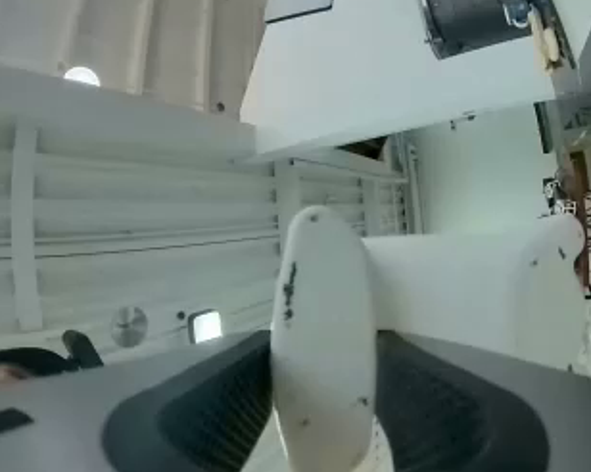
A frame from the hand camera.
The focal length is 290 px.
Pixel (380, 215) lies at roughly 4.43 m from the camera.
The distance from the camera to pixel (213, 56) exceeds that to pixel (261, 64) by 2.41 m.
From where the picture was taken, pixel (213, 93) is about 5.66 m away.
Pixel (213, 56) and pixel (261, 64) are 3.34 m apart.
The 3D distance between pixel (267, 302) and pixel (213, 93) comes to 4.97 m.
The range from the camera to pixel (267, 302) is 2.61 m.
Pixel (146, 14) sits 4.46 m from the camera.
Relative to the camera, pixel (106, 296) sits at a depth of 1.56 m.
